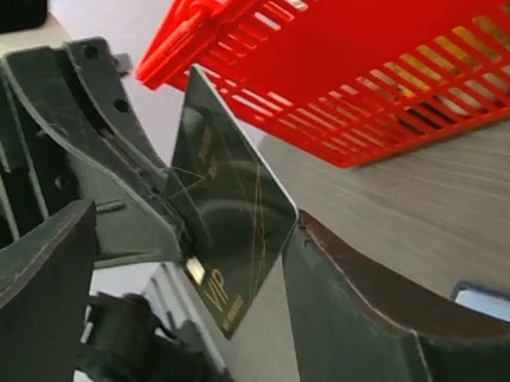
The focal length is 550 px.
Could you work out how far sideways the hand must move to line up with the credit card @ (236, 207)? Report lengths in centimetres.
Best guess: 1.5 cm right.
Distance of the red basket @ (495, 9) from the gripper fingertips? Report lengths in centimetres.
Approximately 26.6 cm.
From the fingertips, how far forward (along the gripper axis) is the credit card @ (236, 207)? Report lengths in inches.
The credit card @ (236, 207): 0.4 in.
